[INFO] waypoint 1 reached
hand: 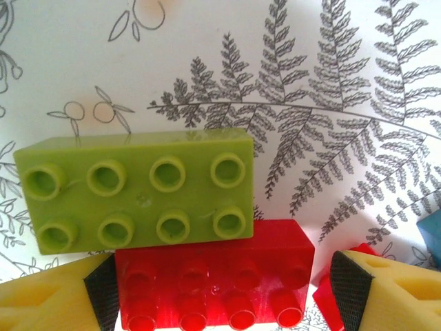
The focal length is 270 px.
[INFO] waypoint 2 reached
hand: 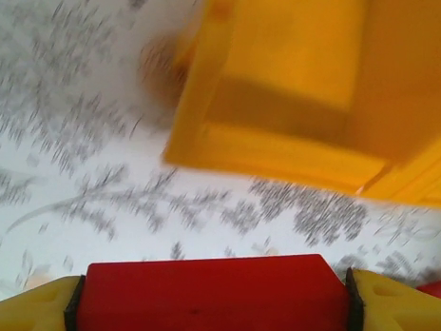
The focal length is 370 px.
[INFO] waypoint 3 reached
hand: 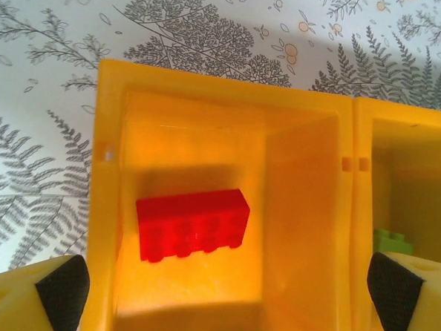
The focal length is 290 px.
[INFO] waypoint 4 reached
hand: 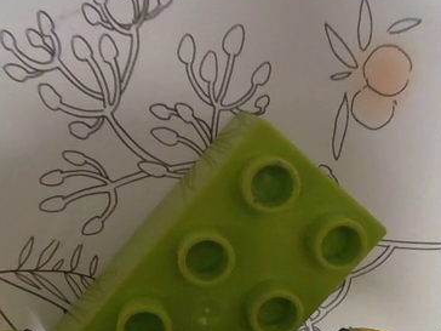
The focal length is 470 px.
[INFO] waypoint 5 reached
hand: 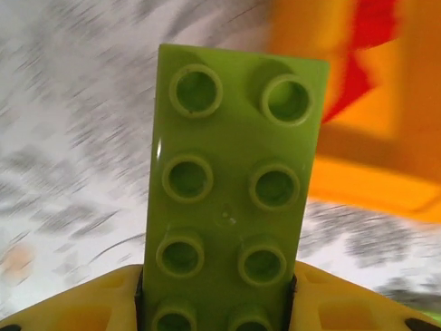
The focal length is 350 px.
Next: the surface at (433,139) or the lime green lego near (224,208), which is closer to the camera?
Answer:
lime green lego near (224,208)
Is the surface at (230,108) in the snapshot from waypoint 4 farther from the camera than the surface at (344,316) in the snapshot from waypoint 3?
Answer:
No.
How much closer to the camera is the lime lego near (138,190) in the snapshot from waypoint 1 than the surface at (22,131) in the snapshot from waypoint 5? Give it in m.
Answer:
0.090
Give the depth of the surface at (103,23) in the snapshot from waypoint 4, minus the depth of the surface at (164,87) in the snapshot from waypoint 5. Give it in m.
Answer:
0.020
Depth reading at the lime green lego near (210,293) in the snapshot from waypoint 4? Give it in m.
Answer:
0.077
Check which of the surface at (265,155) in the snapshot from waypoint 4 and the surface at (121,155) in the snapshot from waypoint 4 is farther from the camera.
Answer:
surface at (121,155) in the snapshot from waypoint 4
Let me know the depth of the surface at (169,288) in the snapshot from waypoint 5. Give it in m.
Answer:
0.081
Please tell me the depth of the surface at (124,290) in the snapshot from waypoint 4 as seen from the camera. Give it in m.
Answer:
0.075
